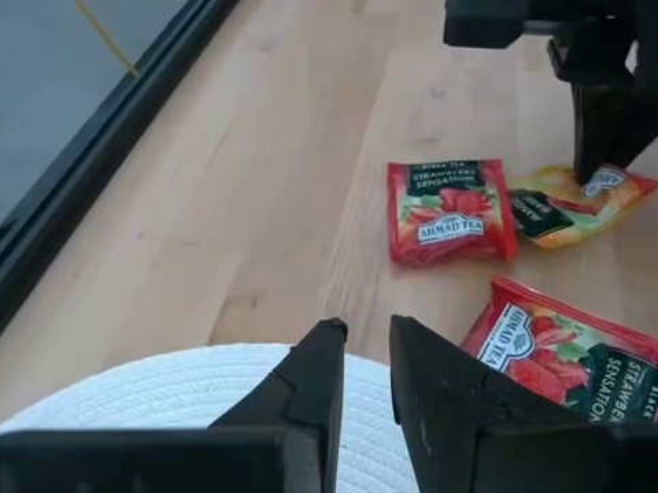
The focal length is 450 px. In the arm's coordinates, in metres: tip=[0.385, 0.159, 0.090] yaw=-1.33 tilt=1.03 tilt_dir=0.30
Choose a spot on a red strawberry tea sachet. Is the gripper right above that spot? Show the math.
Red strawberry tea sachet: pixel (586, 362)
Spot straight below the gripper: (370, 437)
Gap right in the image ≈ 0.089 m
Gap up in the image ≈ 0.024 m
Image right, in the arm's axes = (cos(yaw), sin(yaw)) = (cos(-1.33), sin(-1.33)) = (0.238, -0.971)
Image up, in the arm's axes = (-sin(yaw), cos(yaw)) = (0.971, 0.238)
Move = gap right × image right + gap up × image up = 0.089 × (0.238, -0.971) + 0.024 × (0.971, 0.238) = (0.044, -0.081) m
Target = tip + move = (0.385, 0.159) + (0.044, -0.081) = (0.429, 0.078) m
Length of the move = √(0.044² + (-0.081)²) = 0.092 m
Lined up (within 0.02 m)? 0.092 ≥ 0.02, so no
